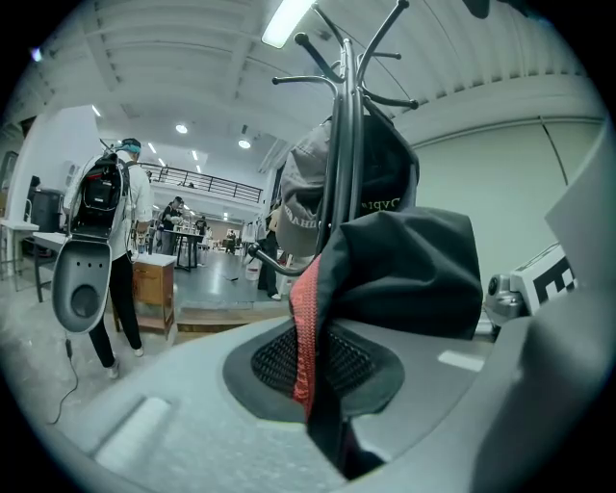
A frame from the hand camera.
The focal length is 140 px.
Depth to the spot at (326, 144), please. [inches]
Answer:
Measured from the camera, the spot at (326, 144) is 8.1 in away.
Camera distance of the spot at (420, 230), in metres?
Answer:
Looking through the camera, the spot at (420, 230) is about 0.090 m away.
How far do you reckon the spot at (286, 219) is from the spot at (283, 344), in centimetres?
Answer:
From the spot at (286, 219) to the spot at (283, 344) it is 21.2 cm.
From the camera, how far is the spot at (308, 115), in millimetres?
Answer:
The spot at (308, 115) appears at a camera distance of 1659 mm.
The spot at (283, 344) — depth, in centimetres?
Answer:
The range from the camera to the spot at (283, 344) is 7.3 cm.
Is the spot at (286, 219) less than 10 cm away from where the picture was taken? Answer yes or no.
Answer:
No.
